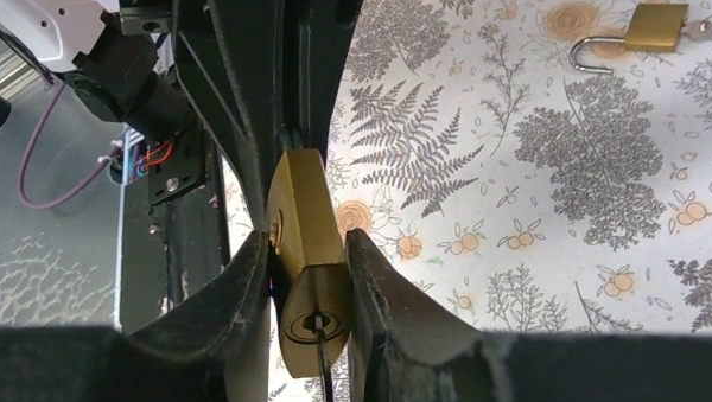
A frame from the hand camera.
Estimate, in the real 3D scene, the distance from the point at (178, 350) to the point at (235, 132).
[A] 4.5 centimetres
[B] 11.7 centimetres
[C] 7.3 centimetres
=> B
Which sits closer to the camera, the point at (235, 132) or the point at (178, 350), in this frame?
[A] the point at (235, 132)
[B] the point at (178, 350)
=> B
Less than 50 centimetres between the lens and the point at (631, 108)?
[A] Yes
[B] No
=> A
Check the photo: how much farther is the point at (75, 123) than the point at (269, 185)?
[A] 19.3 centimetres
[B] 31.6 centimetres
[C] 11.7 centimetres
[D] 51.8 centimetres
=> D
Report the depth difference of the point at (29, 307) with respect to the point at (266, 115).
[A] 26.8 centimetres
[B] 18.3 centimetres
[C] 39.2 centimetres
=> C
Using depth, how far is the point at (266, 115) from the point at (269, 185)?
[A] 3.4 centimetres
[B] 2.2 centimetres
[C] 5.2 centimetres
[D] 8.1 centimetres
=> B
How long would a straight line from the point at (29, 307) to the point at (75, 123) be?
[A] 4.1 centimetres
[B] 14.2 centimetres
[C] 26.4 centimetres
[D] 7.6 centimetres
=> C
